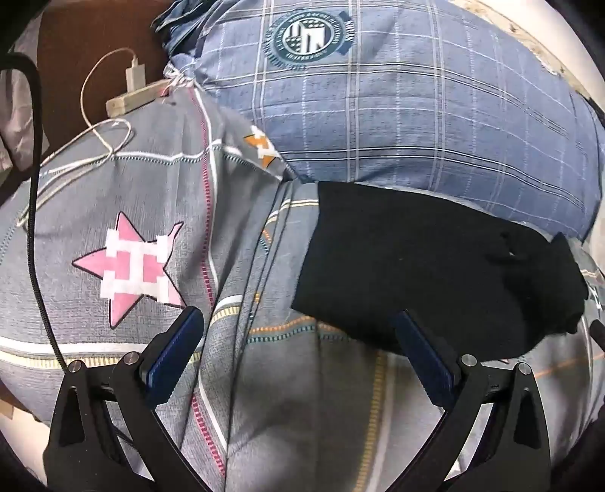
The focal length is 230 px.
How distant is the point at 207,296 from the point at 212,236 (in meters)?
0.061

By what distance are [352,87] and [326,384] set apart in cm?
40.3

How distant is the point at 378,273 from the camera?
214 mm

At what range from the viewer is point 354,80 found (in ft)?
0.995

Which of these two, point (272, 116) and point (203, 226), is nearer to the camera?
point (203, 226)

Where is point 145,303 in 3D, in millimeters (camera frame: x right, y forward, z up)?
(-117, 146, -42)

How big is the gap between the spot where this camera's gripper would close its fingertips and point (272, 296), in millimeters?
96

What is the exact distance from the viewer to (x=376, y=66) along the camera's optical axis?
28.6cm

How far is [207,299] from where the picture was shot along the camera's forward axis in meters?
0.188

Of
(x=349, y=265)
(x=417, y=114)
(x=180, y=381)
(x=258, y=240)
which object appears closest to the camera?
(x=180, y=381)

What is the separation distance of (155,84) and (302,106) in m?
0.314

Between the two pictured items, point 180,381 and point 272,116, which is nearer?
point 180,381

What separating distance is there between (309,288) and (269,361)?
2.91 inches

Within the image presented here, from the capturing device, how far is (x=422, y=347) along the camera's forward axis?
0.081 meters

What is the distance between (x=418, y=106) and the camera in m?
0.304

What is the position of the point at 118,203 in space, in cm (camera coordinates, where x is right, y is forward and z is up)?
(-16.7, 16.4, 4.1)

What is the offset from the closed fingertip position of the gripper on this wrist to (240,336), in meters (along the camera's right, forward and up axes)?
(-0.049, 0.051, -0.039)

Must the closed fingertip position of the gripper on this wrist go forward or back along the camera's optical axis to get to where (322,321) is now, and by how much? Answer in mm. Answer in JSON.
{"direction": "forward", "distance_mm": 65}

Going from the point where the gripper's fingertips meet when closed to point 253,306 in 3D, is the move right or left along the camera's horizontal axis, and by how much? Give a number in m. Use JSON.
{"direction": "left", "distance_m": 0.042}

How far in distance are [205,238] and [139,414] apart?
0.176m

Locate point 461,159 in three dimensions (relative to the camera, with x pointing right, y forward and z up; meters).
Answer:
(0.295, 0.328, 0.162)

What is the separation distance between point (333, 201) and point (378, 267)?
0.432ft

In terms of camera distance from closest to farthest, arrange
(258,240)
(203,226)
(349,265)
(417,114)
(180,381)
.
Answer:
(180,381)
(203,226)
(349,265)
(258,240)
(417,114)

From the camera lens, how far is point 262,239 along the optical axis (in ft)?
0.874

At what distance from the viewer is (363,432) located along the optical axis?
0.128 m

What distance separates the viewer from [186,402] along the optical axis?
0.420ft

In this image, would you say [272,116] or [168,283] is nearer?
[168,283]
